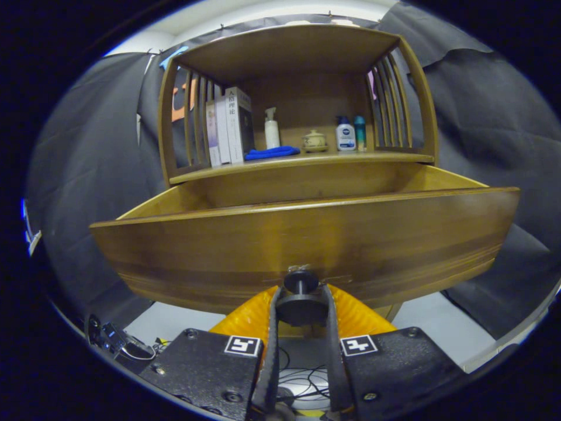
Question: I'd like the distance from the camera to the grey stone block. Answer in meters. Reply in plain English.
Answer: I don't see any grey stone block in this image.

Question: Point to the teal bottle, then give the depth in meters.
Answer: (359, 132), 0.534 m

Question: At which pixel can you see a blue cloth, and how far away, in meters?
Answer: (271, 153), 0.504 m

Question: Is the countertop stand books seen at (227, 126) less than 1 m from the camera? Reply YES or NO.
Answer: YES

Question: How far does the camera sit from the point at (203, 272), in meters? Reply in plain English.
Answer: Maybe 0.167 m.

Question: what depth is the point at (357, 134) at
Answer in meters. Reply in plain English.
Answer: That's 0.542 m.

